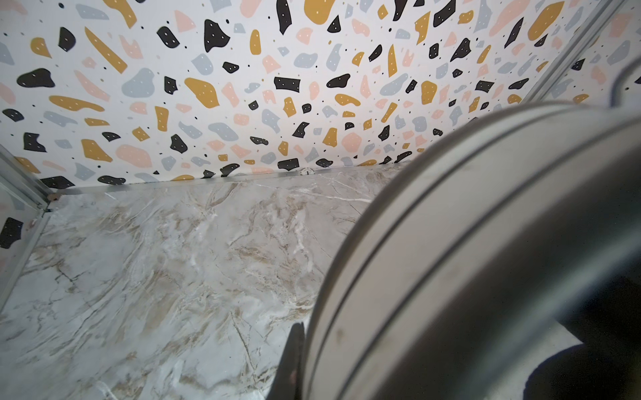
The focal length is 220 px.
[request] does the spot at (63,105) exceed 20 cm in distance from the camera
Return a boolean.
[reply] True
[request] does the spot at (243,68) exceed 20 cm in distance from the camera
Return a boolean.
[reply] True
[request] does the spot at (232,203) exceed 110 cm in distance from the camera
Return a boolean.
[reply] False
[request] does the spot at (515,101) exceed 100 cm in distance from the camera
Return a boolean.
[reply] False
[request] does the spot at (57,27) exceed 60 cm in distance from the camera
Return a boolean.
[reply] False
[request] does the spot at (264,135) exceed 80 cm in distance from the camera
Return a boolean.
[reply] False
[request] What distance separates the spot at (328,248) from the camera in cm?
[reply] 46.7 cm
